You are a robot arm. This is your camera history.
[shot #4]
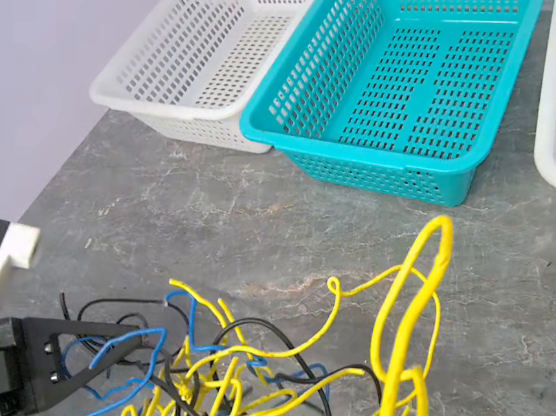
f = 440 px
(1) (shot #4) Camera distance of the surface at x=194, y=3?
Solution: 74 centimeters
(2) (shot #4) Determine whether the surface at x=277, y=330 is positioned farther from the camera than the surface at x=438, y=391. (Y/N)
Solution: Y
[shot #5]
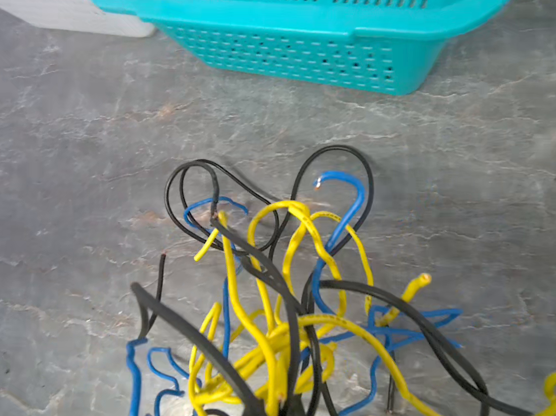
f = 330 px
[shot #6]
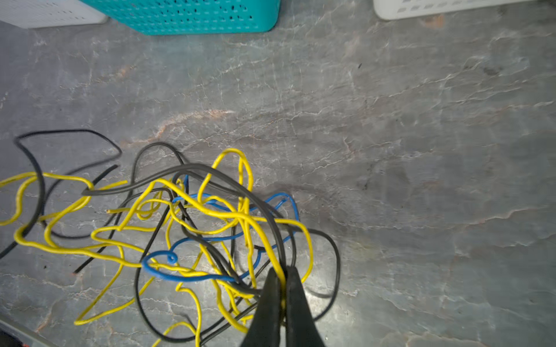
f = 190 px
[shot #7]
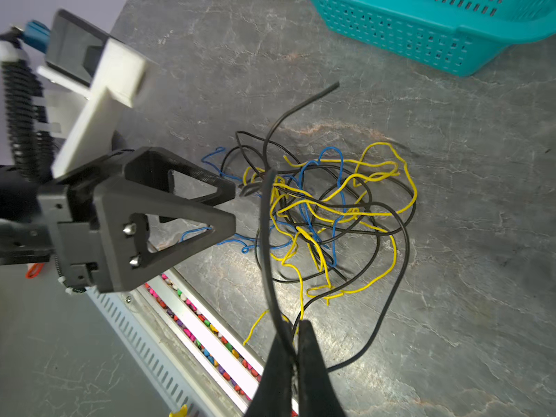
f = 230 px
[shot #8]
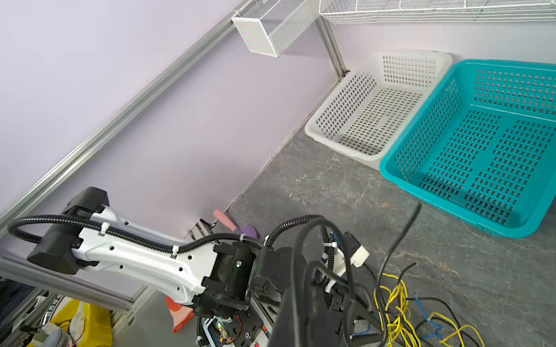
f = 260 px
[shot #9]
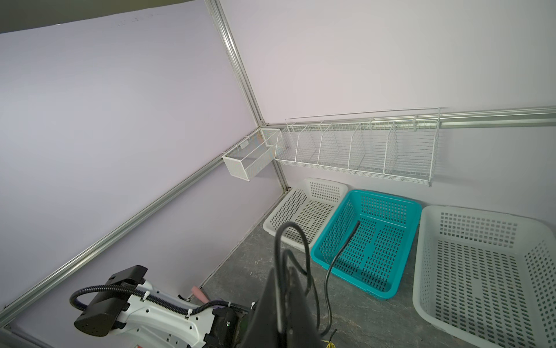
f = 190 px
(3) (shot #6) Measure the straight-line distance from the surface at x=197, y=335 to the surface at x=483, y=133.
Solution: 32 centimeters
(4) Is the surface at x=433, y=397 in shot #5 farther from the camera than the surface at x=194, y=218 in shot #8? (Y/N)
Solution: N
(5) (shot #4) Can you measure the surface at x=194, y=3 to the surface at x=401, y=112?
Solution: 39 centimeters
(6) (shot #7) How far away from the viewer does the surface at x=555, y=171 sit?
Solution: 21 centimeters
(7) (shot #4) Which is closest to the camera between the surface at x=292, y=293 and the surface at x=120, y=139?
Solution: The surface at x=292, y=293
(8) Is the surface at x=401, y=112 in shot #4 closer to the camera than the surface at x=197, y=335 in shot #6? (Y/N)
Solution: N
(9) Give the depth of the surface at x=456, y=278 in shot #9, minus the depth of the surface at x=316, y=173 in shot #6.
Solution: 36 centimeters
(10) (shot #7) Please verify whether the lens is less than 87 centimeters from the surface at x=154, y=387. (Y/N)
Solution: Y
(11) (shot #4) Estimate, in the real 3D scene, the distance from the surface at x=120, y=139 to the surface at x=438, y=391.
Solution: 61 centimeters
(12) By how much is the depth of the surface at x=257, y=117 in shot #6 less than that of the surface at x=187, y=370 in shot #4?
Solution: 22 centimeters
